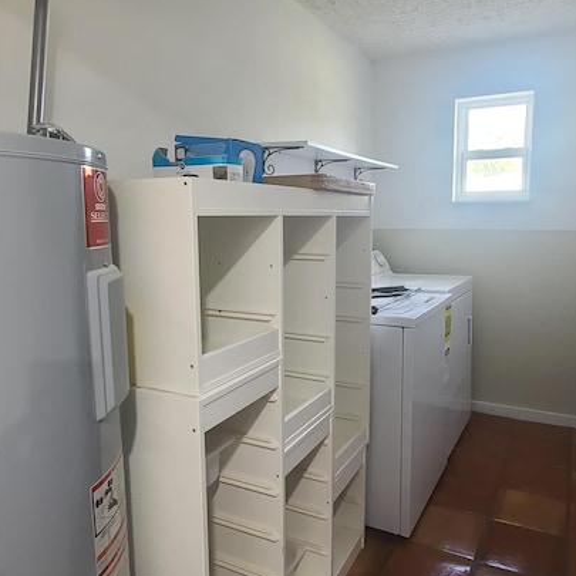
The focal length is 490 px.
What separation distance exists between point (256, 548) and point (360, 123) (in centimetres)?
269

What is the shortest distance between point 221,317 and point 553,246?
96.8 inches

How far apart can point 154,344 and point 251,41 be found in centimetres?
156

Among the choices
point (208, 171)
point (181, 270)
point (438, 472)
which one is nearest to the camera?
point (181, 270)

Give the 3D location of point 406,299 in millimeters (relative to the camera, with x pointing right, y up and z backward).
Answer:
(598, -57, -2425)

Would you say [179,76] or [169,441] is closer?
[169,441]

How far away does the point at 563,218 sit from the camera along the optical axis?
2.95 metres

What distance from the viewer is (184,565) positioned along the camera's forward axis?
1127 mm

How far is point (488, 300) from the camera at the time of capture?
322 cm

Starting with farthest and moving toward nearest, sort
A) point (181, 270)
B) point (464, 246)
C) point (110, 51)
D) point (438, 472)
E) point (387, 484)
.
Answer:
point (464, 246) → point (438, 472) → point (387, 484) → point (110, 51) → point (181, 270)

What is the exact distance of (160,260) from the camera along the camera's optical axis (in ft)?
3.46

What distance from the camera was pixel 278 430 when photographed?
1.34 m

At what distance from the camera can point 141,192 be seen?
106 cm

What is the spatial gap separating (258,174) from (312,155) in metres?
1.21

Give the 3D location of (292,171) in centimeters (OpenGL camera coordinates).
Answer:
(3, 60, -252)

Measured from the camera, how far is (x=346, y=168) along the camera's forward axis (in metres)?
3.11

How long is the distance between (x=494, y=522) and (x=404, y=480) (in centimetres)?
53

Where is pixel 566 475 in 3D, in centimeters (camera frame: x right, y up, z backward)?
(149, -100, -253)

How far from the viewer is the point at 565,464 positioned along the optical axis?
2.63 metres

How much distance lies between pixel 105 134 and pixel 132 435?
2.92 feet

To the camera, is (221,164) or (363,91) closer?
(221,164)

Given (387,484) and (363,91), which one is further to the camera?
(363,91)

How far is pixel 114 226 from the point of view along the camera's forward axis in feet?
3.61
